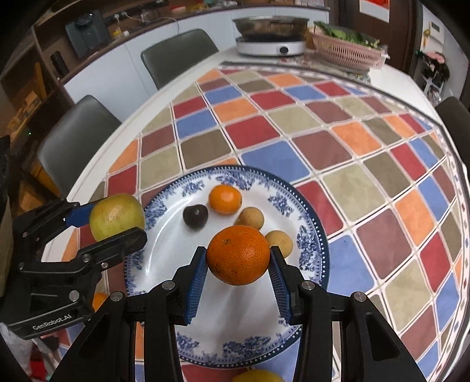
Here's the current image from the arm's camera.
Question: Width across the orange at 237,256, please. In mm, please. Reply in plain English.
Answer: 39 mm, roughly.

Question: Straight-line distance, the orange at 237,256 to the yellow fruit at 119,212, in mm? Reply in plain English.
Answer: approx 88 mm

Question: How far away from the viewer does the orange at 237,256 sit, in mm? Reply in plain English.
Answer: 100 mm or so.

Question: I'd like the distance from the camera to the yellow fruit at 119,212. In mm, please. Reply in plain English.
Answer: It's roughly 110 mm from the lens.

